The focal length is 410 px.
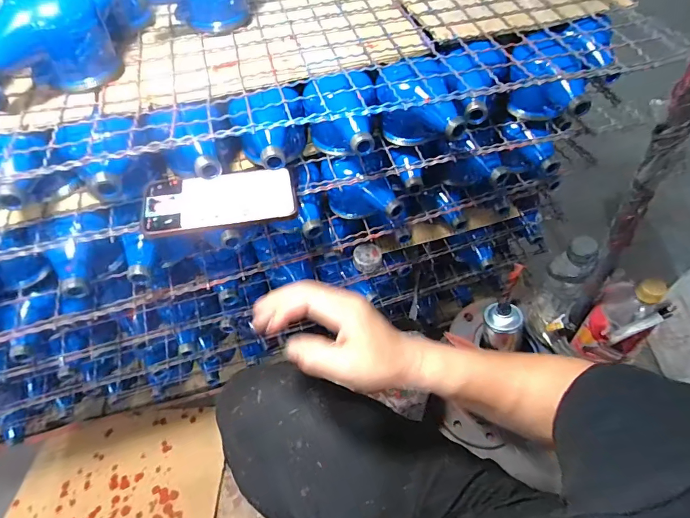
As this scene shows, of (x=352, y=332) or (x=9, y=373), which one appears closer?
(x=352, y=332)

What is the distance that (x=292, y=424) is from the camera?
45.6 cm

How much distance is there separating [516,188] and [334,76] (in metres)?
0.31

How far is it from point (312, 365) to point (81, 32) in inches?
15.29

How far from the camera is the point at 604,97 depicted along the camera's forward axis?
54.5 cm

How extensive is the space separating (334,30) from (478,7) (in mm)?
184

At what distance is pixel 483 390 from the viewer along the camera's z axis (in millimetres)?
375

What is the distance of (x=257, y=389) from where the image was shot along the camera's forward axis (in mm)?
468

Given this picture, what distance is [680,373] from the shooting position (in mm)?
883

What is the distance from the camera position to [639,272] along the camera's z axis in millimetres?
1056

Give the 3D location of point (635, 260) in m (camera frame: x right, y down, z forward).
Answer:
(0.767, 0.004, 1.036)

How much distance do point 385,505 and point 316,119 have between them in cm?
40.1

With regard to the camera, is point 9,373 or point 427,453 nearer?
point 427,453

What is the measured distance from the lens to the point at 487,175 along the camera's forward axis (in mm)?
536

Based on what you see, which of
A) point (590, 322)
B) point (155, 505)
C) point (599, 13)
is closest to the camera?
point (599, 13)

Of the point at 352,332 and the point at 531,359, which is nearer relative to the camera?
the point at 352,332

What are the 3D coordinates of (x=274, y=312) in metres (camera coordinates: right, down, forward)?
(-0.060, 0.046, 0.355)

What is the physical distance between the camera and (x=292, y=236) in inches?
22.18

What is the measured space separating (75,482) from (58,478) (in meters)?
0.04

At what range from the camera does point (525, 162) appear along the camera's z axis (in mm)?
573

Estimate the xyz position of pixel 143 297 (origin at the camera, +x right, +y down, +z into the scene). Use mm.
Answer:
(-247, 48, 520)

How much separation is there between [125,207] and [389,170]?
309 mm

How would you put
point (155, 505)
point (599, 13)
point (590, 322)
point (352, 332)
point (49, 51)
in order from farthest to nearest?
point (155, 505) > point (590, 322) > point (599, 13) > point (49, 51) > point (352, 332)
